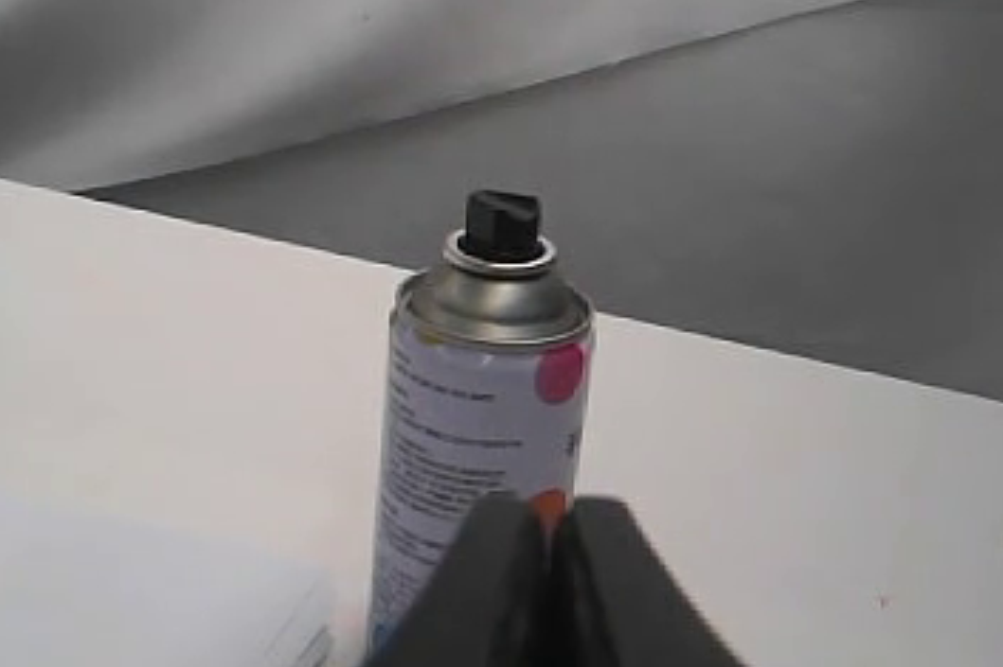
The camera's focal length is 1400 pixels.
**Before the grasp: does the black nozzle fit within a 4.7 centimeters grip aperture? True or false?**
True.

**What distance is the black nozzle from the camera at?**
39.5 centimeters.

